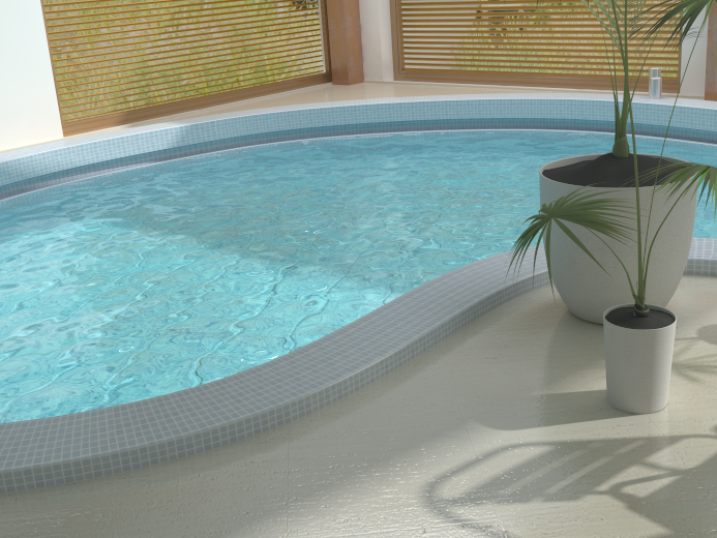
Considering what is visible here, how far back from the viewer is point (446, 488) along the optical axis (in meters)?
2.84

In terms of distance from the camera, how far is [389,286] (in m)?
5.36

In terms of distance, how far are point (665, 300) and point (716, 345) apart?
30 cm

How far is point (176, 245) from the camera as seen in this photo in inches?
253

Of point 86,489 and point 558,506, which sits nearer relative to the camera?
point 558,506

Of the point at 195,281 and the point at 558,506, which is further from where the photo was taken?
the point at 195,281

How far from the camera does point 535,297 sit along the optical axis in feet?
14.2

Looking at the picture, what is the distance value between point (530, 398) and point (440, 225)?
3.22 metres

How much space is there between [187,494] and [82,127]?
24.6ft

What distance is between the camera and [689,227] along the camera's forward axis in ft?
12.4

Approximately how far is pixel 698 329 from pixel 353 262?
2.48m

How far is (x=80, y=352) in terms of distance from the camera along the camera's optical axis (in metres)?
4.74

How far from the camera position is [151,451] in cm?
308

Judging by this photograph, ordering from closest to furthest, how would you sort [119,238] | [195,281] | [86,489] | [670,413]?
1. [86,489]
2. [670,413]
3. [195,281]
4. [119,238]

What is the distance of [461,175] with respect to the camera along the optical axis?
787 centimetres

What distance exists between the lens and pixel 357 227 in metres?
6.57

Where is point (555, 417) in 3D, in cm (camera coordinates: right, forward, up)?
(69, 321, -52)

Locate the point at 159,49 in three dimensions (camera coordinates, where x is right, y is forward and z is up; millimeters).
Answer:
(-3565, 16491, 3948)

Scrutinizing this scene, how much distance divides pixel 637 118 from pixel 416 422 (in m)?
6.47

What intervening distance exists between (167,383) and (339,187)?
3709 mm

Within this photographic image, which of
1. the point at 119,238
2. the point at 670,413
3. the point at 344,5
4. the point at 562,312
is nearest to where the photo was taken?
the point at 670,413

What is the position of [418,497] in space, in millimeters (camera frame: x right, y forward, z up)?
(183, 2805, -696)
